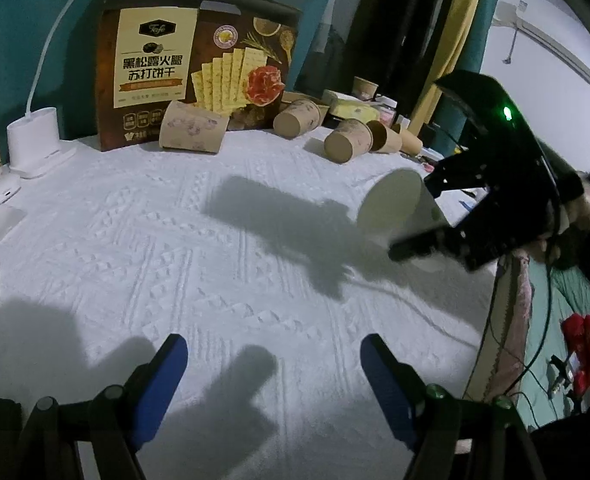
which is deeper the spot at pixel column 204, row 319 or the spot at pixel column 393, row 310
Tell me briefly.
The more distant is the spot at pixel column 393, row 310.
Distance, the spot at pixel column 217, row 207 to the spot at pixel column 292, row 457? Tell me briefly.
The distance is about 226 millimeters.
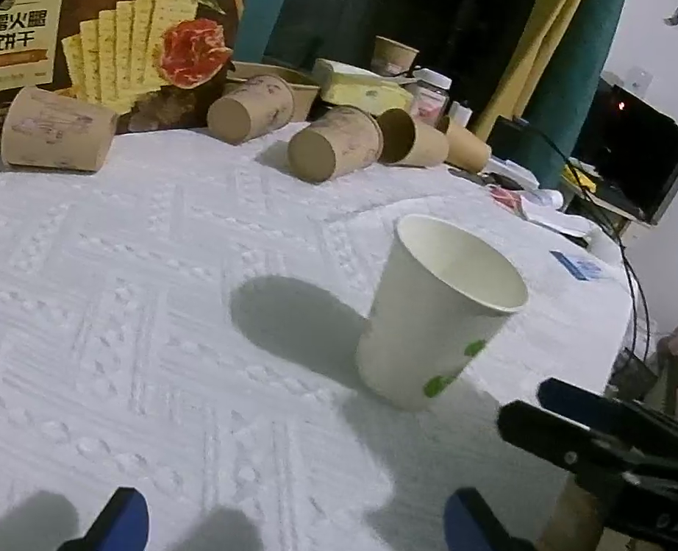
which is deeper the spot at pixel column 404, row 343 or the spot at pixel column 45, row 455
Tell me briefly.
The more distant is the spot at pixel column 404, row 343.
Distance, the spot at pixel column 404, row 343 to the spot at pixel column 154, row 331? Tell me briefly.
The distance is about 126 millimeters.
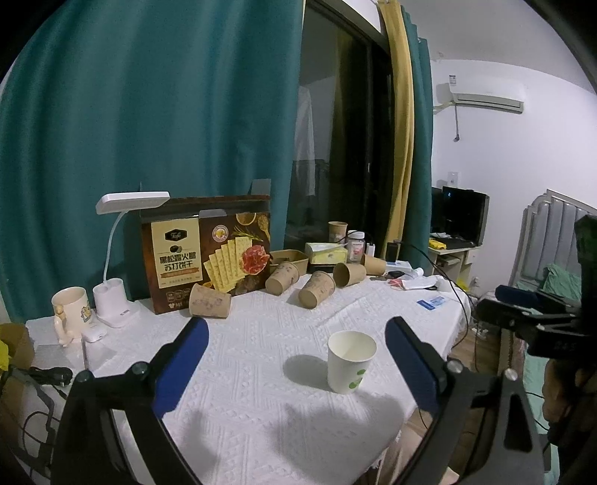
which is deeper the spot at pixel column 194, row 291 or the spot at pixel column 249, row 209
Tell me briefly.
The more distant is the spot at pixel column 249, row 209.
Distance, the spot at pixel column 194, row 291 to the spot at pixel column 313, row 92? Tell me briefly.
The distance is about 1646 millimeters.
